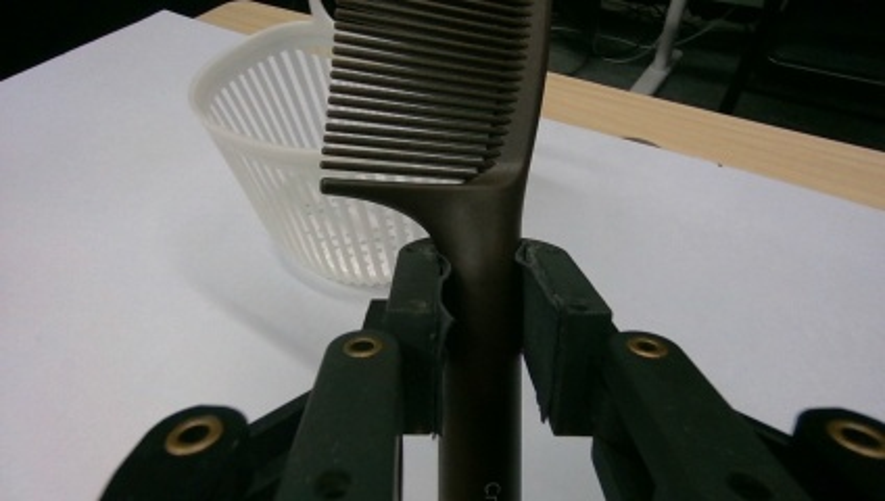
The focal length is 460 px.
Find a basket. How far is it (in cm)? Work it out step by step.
Pixel: (259, 90)
Opposite edges: (250, 39), (359, 284)
Apparent size = sqrt((359 - 250)^2 + (284 - 39)^2) = 268 px
Real size: about 14.3 cm
Depth = focal length * real size / apparent size = 460 * 14.3 / 268 = 24.5 cm
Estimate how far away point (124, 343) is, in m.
0.233
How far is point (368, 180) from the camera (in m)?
0.082
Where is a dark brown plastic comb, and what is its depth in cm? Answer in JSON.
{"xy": [441, 63], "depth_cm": 8.1}
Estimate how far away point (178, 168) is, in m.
0.327
